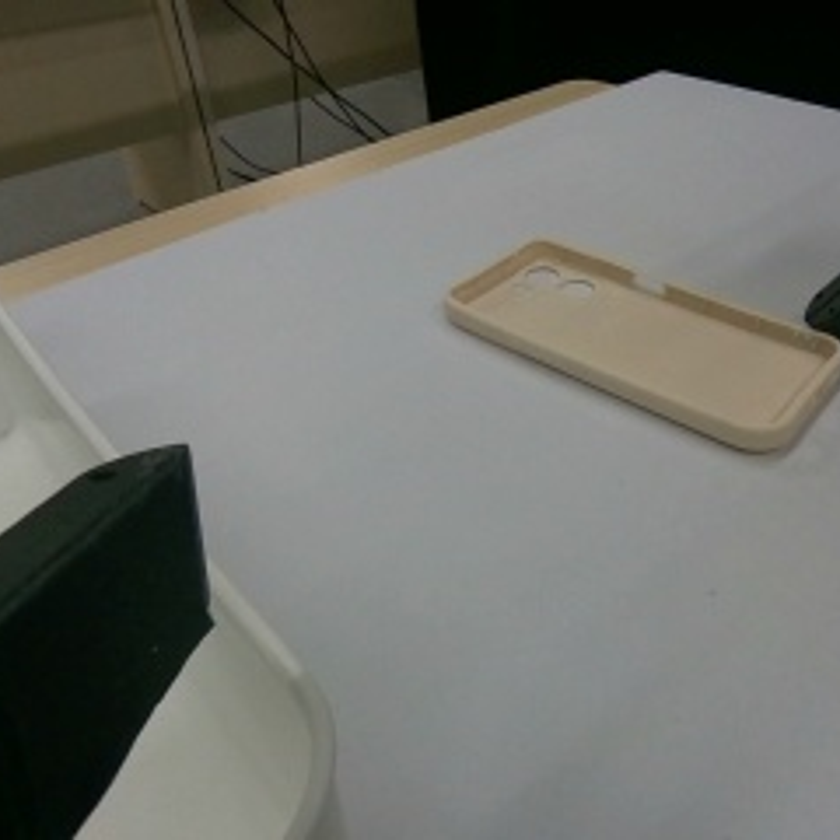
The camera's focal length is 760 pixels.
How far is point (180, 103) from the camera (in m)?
1.576
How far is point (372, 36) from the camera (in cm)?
177.4
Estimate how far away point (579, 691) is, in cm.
20.8
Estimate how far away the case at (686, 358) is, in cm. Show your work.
Real size ≈ 17.3 cm
Endpoints: (463, 281), (820, 405)
Size in the image = √((820 − 463)² + (405 − 281)²) = 378 px
Depth = focal length × real size / size in the image = 760 × 17.3 / 378 = 34.8 cm
